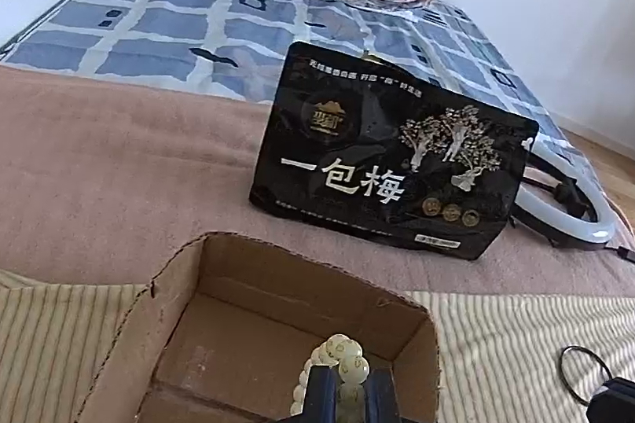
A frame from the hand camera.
Would the cardboard box at x=211, y=351 get closer to the centre if the camera's view shifted left? Format: JSON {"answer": "yes"}
Relative to the cardboard box at x=211, y=351, is the camera's pointing error a rightward one? Format: JSON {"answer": "yes"}
